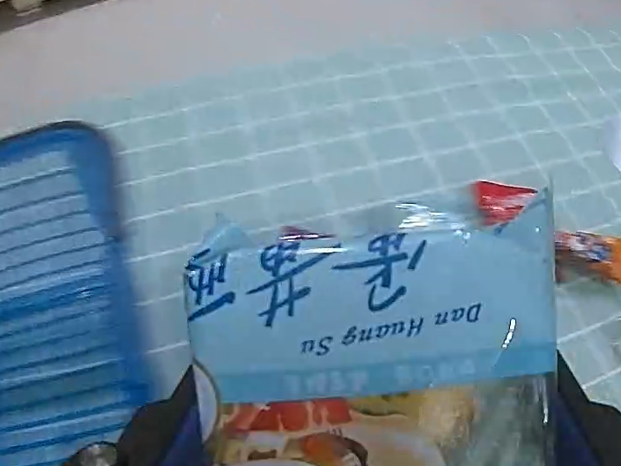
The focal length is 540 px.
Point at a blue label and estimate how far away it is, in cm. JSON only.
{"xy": [413, 308], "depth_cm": 9.7}
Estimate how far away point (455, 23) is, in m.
1.330
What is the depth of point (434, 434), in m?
0.093
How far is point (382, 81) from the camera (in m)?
0.508
